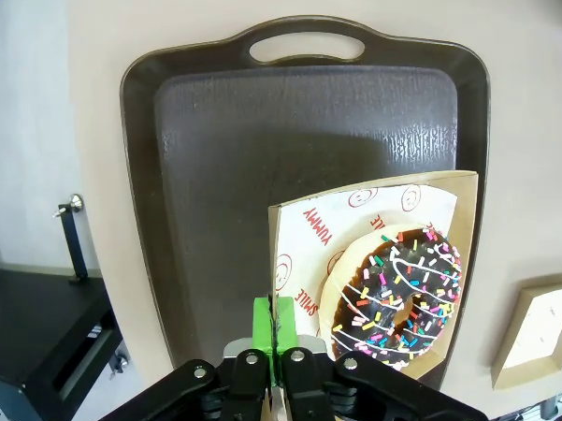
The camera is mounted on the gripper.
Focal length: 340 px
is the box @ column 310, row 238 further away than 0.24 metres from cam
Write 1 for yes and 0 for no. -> 0
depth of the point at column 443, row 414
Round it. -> 0.07 metres
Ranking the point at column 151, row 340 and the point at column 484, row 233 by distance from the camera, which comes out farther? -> The point at column 151, row 340
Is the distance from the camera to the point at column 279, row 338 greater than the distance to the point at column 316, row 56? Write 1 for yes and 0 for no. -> 0
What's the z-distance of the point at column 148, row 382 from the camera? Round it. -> 0.36 metres
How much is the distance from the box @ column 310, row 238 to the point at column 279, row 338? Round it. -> 0.05 metres
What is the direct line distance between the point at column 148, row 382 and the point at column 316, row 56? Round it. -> 0.40 metres
